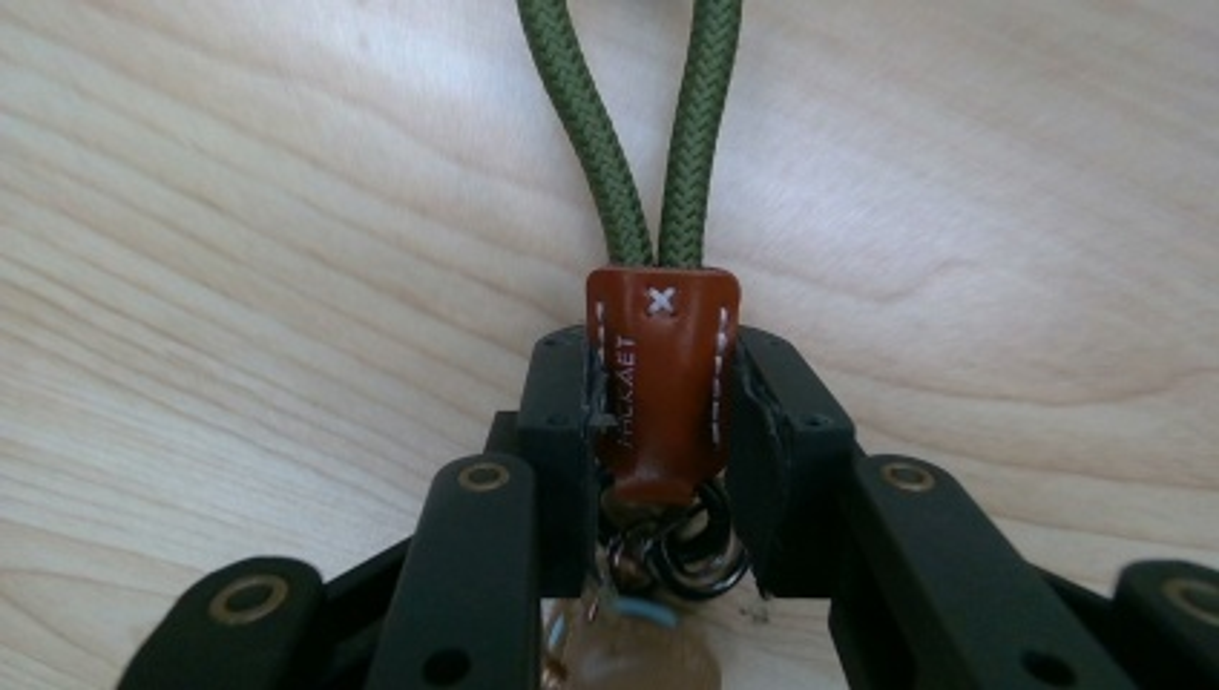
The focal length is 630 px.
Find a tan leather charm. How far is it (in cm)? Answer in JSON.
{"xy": [662, 309], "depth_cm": 8.5}
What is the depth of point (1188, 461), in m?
0.121
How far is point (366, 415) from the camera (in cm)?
12.1
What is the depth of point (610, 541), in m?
0.094
